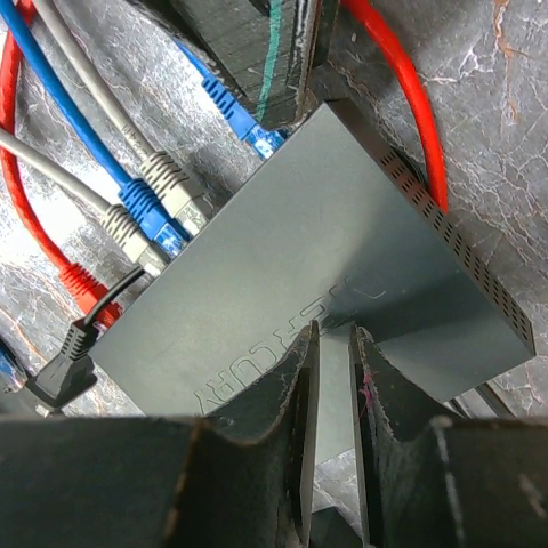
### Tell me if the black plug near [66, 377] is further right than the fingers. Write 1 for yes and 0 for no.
0

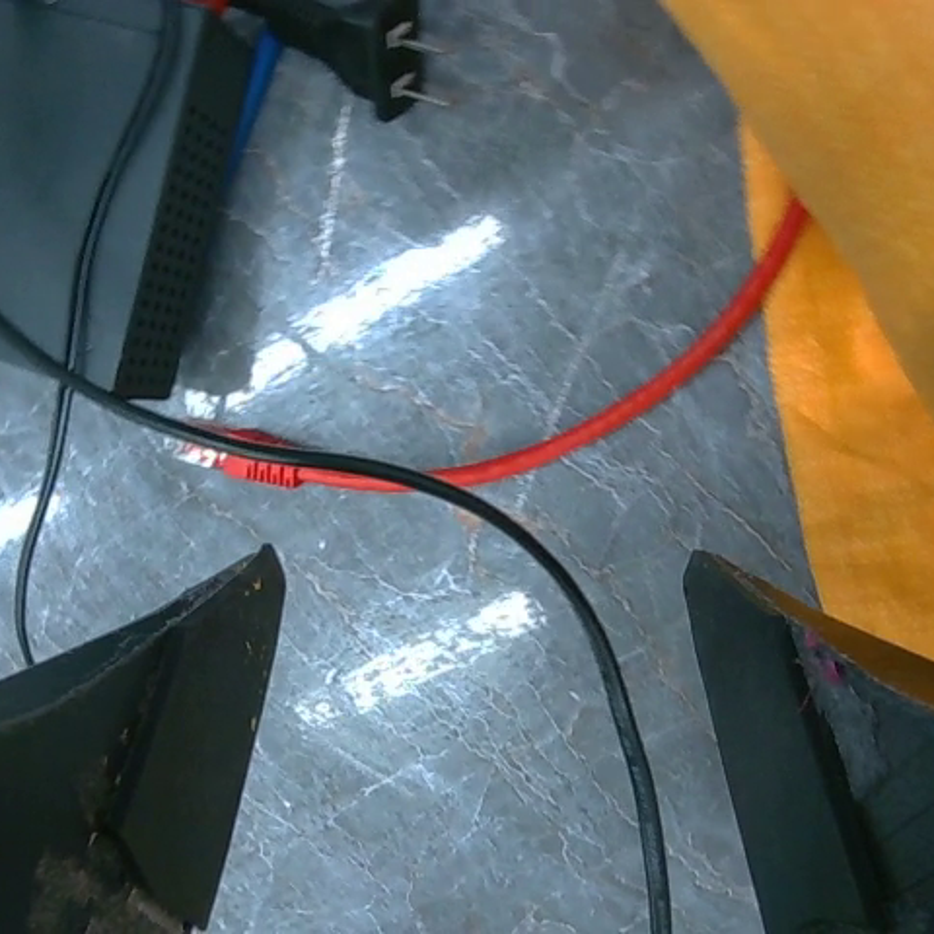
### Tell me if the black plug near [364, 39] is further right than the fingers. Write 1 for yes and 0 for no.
0

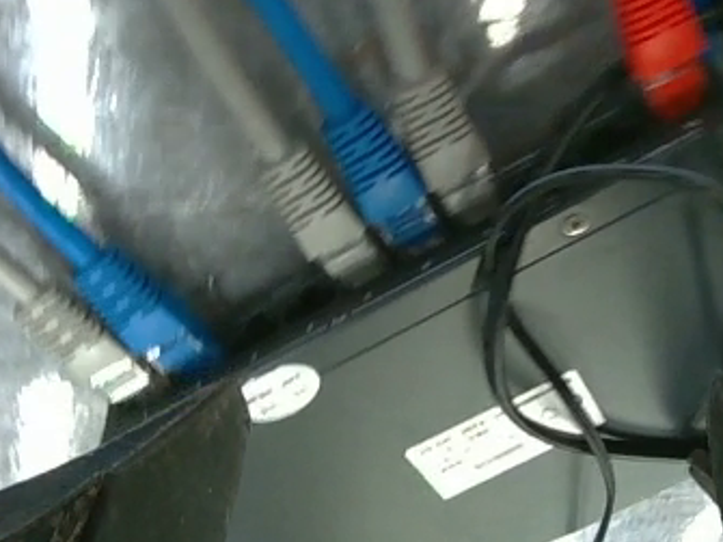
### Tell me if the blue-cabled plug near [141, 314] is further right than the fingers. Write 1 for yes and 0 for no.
0

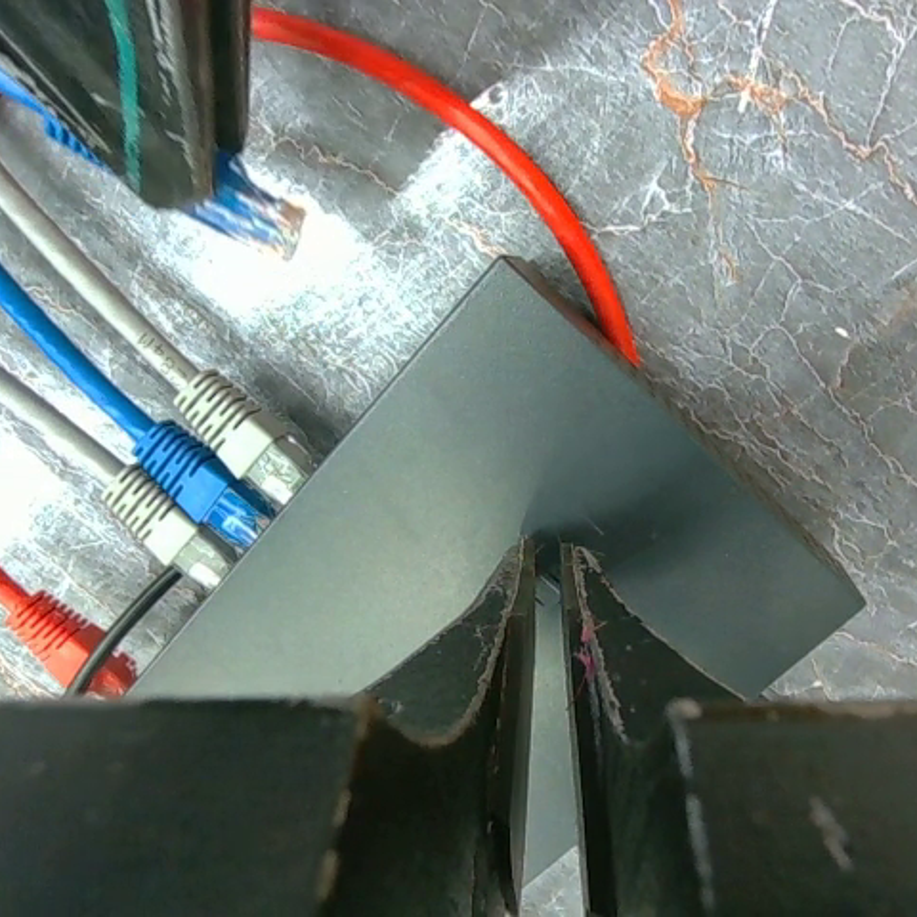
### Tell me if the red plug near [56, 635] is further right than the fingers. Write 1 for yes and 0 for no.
0

